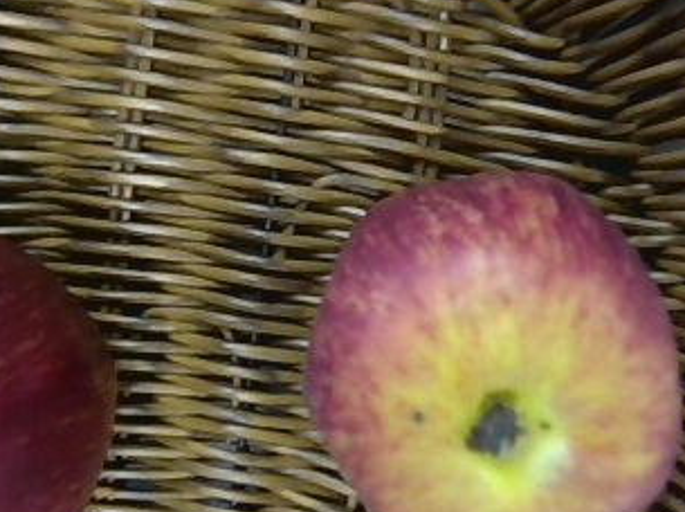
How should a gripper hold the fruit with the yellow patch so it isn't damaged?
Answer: Grip it gently around its widest part, without squeezing hard enough to bruise it.
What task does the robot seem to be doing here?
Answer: It seems to be picking apples from, or placing them into, a wicker basket.
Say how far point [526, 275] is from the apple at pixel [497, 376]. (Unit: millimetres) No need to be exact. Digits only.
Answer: 18
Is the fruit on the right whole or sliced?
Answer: Whole
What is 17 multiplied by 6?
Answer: 17 multiplied by 6 is 102.
